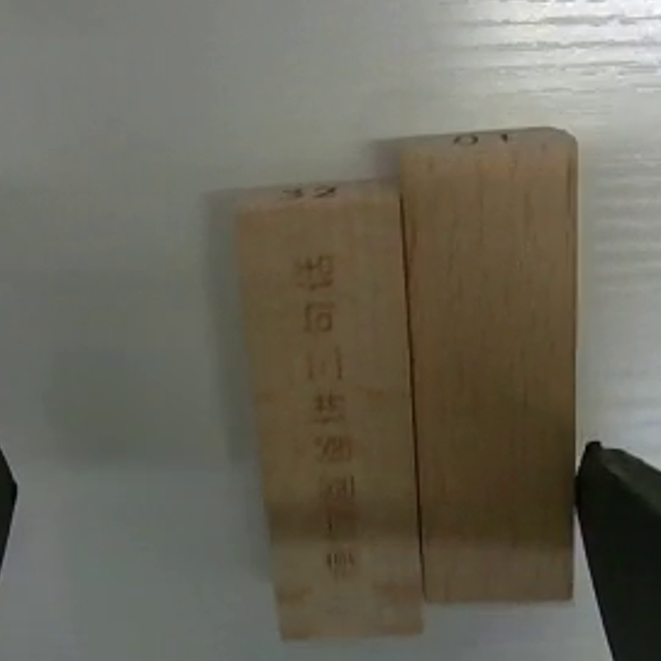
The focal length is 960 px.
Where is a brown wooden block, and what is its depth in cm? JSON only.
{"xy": [318, 250], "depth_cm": 13.9}
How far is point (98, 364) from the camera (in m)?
0.160
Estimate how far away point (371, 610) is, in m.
0.160
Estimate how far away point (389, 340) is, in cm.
14.4
